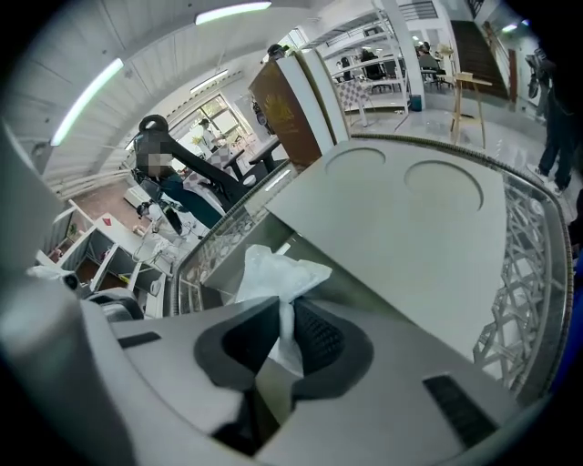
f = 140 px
### I'm wondering how far the box at pixel (401, 227) is from the point at pixel (272, 270).
Around 4.3 inches.

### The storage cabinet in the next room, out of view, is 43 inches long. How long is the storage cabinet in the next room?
The storage cabinet is 43 inches long.

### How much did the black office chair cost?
Can't tell from the photo.

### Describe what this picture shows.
A gripper holds a crumpled white piece of material over an open box on a table, with a black chair, shelves and people in a bright workspace behind.

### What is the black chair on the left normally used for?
Sitting on.

